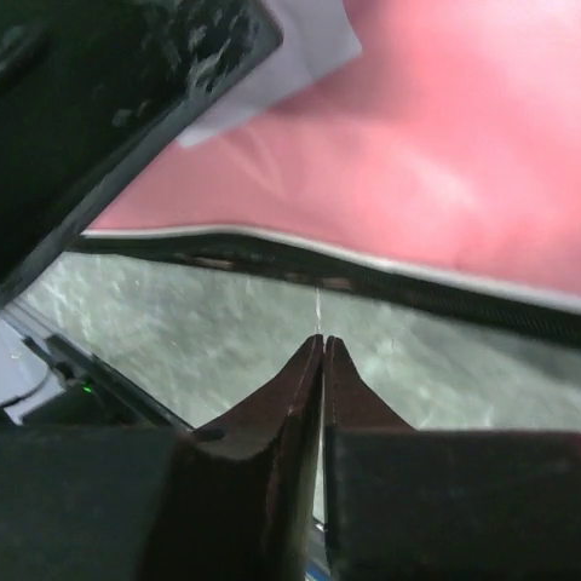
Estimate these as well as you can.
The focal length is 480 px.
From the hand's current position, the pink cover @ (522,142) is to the right.
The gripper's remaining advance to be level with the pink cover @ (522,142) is 2.1 cm.
